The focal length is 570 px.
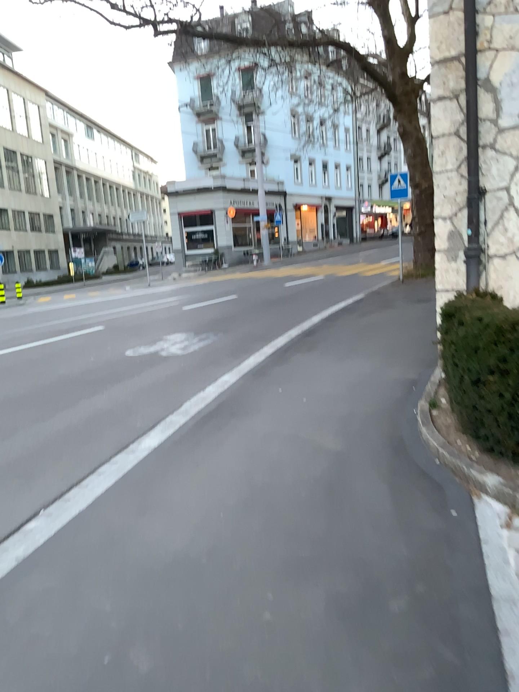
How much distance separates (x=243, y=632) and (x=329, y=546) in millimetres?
715

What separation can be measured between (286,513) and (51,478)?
2.07 metres

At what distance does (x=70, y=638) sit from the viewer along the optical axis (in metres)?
2.41

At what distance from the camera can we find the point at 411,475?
11.6 feet

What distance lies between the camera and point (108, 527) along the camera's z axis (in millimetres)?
3400

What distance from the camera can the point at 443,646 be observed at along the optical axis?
2.09m

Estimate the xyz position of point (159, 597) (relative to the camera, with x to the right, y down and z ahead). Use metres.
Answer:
(-0.45, 1.18, 2.62)

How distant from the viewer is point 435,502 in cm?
317

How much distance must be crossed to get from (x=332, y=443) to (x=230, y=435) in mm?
934

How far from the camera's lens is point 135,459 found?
457 cm

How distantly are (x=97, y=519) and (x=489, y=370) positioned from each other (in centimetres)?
251

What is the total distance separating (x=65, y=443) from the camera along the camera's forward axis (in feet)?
16.2

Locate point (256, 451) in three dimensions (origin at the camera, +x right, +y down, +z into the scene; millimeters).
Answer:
(-12, 854, 4324)

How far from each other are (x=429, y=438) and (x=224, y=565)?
5.84 feet

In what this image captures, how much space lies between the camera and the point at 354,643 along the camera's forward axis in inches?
85.0

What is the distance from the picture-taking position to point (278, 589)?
2562 millimetres

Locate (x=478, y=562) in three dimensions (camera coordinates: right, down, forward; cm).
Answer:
(99, 101, 257)
